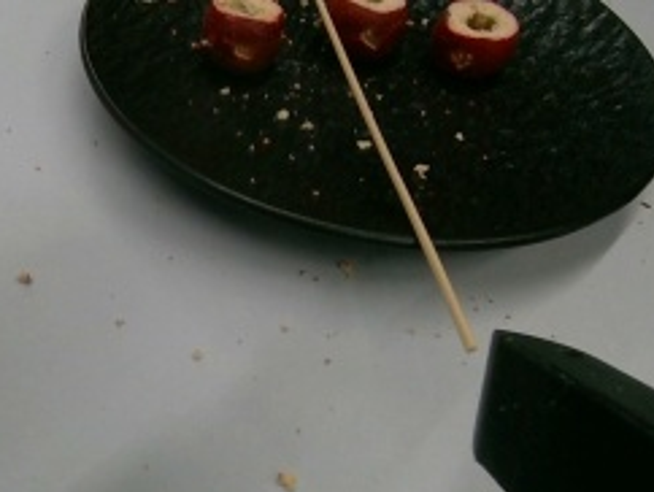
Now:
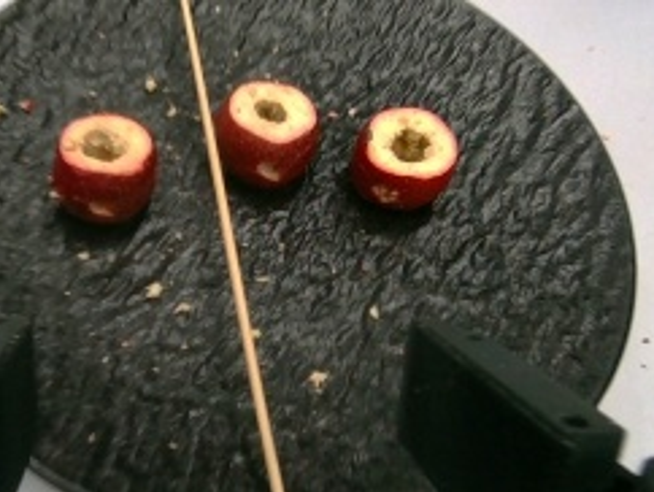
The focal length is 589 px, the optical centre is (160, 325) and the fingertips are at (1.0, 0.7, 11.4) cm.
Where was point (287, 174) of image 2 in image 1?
[383, 44]
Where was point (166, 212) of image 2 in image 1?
[285, 72]
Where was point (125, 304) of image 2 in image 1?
[263, 122]
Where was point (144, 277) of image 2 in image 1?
[275, 106]
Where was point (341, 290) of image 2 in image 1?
[431, 124]
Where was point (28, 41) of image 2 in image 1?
out of view
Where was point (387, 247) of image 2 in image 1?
[464, 100]
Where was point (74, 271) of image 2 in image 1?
[219, 100]
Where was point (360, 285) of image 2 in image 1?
[446, 121]
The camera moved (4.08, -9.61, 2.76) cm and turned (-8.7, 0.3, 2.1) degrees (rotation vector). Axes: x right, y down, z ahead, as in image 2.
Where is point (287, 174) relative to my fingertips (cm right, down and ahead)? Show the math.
In image 1: (383, 44)
Lens distortion: small
With the camera's turn undone = (383, 44) rotated by (8.7, -0.3, -2.1) degrees = (387, -84)
Shift in y = -84 - 174 = -258 px
Pixels from centre = -84 - 325 = -409 px
Depth = (focal length · move down - pixels from centre · move ahead) / shift = (589 · (-9.61) - (-409) · 2.76) / (-258) = (-5660.29 - (-1128.84)) / (-258) = -4531.45 / (-258) = 17.6 cm
Right of the camera = (x - centre x) · depth / focal length = (287 - 160) · 17.6 / 589 = 3.8 cm
Down from the camera = (y - centre y) · depth / focal length = (174 - 325) · 17.6 / 589 = -4.5 cm
Offset = (right, down, depth) - fingertips = (3.8, -4.5, 17.6) - (1.0, 0.7, 11.4) = (2.8, -5.2, 6.2) cm
Between the fingers? no
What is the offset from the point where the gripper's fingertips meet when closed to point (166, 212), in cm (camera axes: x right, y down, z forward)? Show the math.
In image 1: (285, 72)
Lens distortion: small
With the camera's turn undone = (285, 72) rotated by (8.7, -0.3, -2.1) degrees = (280, -47)
Shift in y = -47 - 212 = -259 px
Pixels from centre = -47 - 325 = -372 px
Depth = (focal length · move down - pixels from centre · move ahead) / shift = (589 · (-9.61) - (-372) · 2.76) / (-259) = (-5660.29 - (-1026.72)) / (-259) = -4633.57 / (-259) = 17.9 cm
Right of the camera = (x - centre x) · depth / focal length = (166 - 160) · 17.9 / 589 = 0.2 cm
Down from the camera = (y - centre y) · depth / focal length = (212 - 325) · 17.9 / 589 = -3.4 cm
Offset = (right, down, depth) - fingertips = (0.2, -3.4, 17.9) - (1.0, 0.7, 11.4) = (-0.8, -4.1, 6.5) cm
Between the fingers? no
